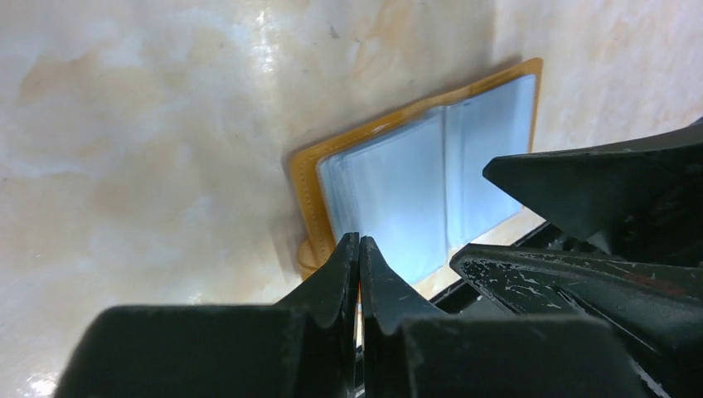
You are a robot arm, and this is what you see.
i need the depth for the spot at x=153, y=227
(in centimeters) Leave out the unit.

12.4

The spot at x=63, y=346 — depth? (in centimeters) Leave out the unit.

12.1

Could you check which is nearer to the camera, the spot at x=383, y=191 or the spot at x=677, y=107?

spot at x=383, y=191

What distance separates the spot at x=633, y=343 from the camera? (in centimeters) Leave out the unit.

11.0

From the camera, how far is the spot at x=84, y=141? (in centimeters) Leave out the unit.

10.3

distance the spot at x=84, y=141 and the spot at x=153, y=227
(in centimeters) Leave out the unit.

3.5

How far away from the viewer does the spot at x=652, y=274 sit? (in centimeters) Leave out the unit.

10.3

